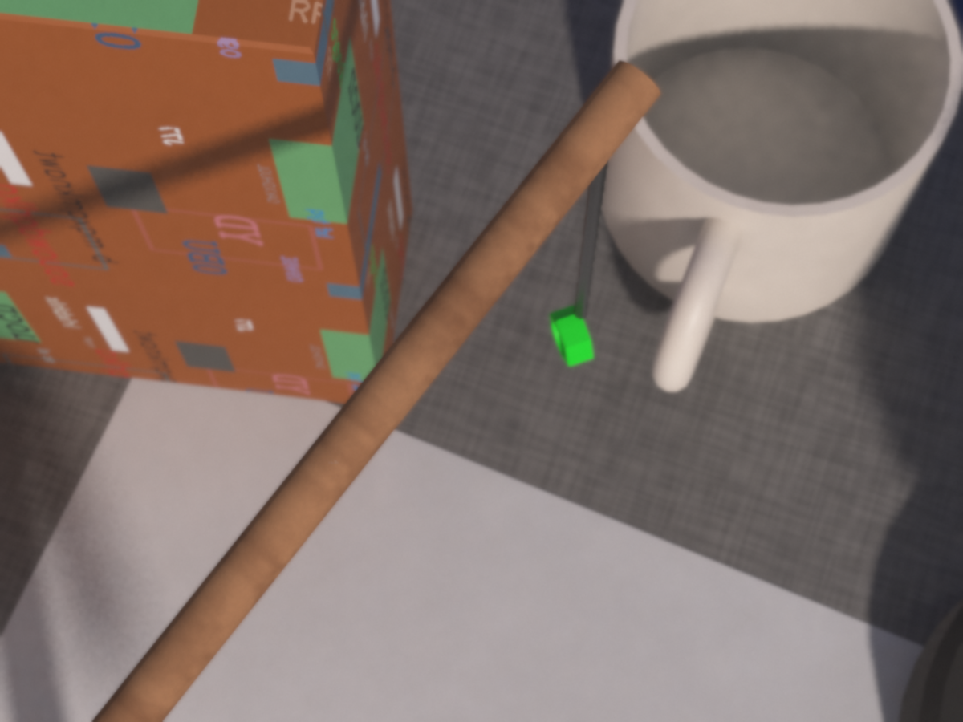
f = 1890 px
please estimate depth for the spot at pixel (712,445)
510 millimeters
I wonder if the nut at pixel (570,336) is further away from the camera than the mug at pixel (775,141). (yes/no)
no
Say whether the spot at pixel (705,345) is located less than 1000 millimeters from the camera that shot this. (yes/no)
yes
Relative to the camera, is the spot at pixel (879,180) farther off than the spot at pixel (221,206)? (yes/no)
yes
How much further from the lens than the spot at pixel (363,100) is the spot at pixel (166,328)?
79 millimeters
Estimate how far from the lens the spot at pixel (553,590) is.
498 millimeters
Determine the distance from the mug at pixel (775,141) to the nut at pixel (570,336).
197 millimeters
